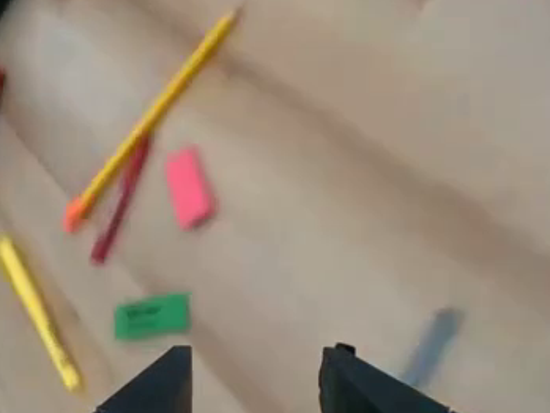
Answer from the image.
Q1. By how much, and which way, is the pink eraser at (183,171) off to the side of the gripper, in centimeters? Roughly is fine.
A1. Left by 3 centimeters.

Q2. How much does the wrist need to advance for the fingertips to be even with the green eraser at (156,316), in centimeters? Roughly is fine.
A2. 17 centimeters.

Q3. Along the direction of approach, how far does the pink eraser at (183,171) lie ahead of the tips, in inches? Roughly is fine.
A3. 8 inches.

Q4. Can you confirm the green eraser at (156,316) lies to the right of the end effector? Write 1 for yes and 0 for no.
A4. 0

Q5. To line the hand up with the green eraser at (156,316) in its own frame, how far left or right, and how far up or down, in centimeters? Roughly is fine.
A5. Left by 4 centimeters; down by 7 centimeters.

